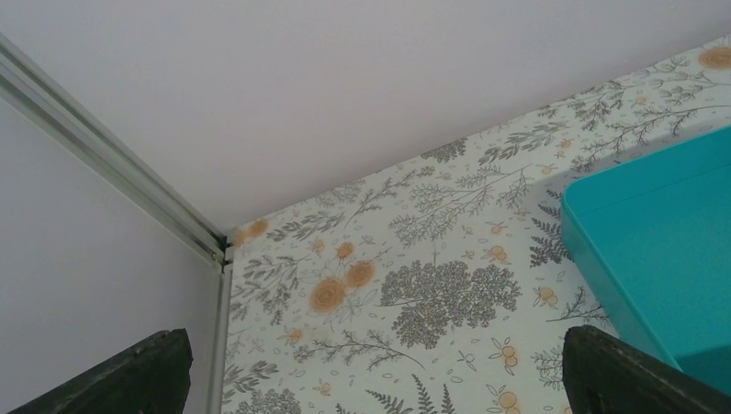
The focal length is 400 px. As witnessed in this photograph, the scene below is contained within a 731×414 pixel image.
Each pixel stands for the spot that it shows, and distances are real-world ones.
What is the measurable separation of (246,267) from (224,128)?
0.550ft

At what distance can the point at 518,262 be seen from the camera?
0.364m

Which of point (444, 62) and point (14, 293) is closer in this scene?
point (14, 293)

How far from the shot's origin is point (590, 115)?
43.9cm

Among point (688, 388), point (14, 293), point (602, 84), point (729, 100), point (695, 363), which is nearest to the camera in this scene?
point (688, 388)

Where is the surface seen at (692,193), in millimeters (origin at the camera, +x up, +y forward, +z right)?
(12, 340, 285)

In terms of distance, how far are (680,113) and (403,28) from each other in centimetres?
29.4

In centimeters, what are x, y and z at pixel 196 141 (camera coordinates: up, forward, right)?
(7.5, 45.4, -19.3)

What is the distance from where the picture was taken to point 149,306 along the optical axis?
424 millimetres

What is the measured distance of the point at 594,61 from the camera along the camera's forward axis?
0.454 m

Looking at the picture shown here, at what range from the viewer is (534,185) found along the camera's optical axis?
409 mm

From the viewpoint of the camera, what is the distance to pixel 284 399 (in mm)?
364

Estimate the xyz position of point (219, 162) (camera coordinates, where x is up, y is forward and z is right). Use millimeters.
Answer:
(54, 479, -176)

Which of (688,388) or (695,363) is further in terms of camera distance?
(695,363)

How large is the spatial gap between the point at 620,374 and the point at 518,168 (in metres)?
0.383

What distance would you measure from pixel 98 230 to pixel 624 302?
46.5 centimetres

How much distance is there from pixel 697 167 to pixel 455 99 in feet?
0.789

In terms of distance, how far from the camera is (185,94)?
412 millimetres

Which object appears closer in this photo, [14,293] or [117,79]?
[14,293]

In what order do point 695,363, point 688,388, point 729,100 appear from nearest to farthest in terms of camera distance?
point 688,388 < point 695,363 < point 729,100

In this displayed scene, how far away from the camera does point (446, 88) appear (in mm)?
454

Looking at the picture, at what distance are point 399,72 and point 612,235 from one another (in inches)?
10.34

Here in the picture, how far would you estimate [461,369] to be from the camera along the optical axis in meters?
0.325
